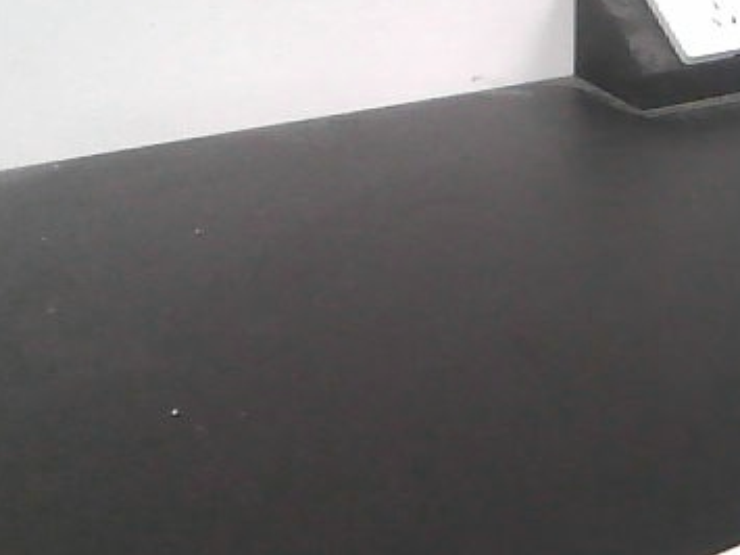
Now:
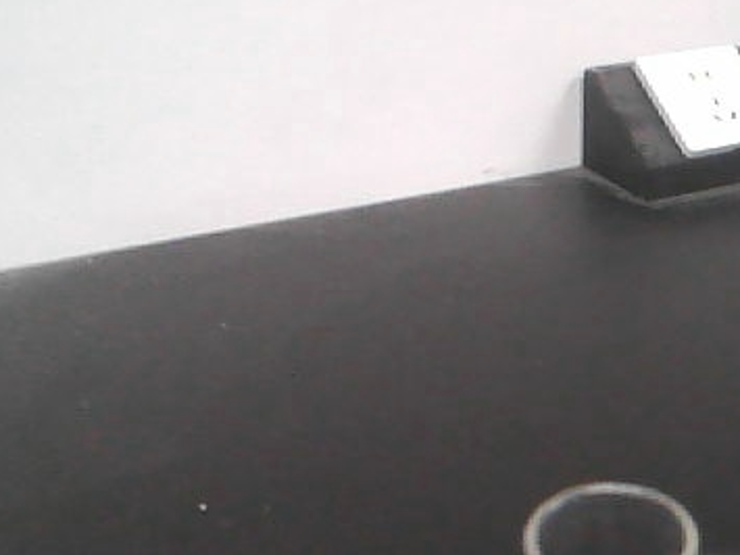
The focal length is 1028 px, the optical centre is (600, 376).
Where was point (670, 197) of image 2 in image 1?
[667, 106]
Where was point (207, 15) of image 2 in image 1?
out of view
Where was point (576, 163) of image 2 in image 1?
[568, 72]
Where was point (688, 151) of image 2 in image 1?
[686, 57]
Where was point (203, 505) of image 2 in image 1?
[176, 410]
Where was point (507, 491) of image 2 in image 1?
[497, 398]
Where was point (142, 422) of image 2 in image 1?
[112, 328]
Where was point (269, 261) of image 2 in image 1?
[246, 168]
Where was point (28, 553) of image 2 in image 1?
out of view
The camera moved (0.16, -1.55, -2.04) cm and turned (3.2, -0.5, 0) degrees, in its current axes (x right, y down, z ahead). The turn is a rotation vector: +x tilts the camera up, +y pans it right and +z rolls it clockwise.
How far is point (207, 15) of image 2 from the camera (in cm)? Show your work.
Match in image 1: out of view, so can't triangulate
Depth by eye: about 57.4 cm
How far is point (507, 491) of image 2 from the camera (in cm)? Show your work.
Match in image 1: (497, 398)
Lens distortion: small
With the camera's turn undone = (497, 398) rotated by (-3.2, 0.5, 0) degrees = (506, 456)
Shift in y = 456 - 491 = -35 px
Pixels from centre = 456 - 376 = 80 px
Depth = (focal length * move down - pixels from centre * move ahead) / shift = (1028 * (-1.55) - 80 * (-2.04)) / (-35) = (-1593.4 - (-163.2)) / (-35) = -1430.2 / (-35) = 40.9 cm
